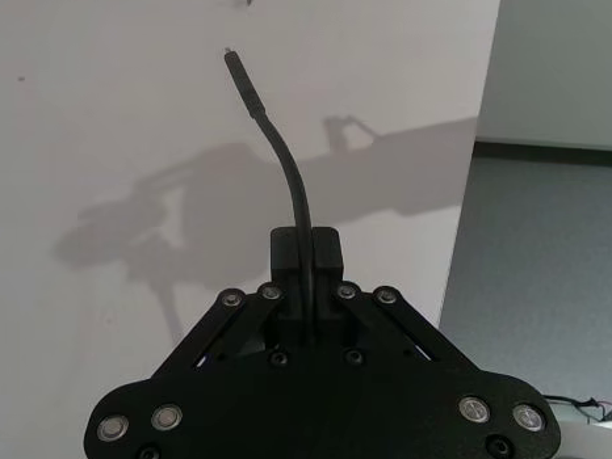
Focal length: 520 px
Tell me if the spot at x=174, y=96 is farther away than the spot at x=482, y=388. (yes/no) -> Yes.
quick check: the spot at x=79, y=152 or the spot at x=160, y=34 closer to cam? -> spot at x=79, y=152
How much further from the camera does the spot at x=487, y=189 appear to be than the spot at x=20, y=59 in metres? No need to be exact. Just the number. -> 0.87
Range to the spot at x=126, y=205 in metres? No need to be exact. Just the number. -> 0.33
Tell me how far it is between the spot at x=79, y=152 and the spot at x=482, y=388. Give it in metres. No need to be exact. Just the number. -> 0.33
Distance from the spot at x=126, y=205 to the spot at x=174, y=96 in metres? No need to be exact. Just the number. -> 0.11
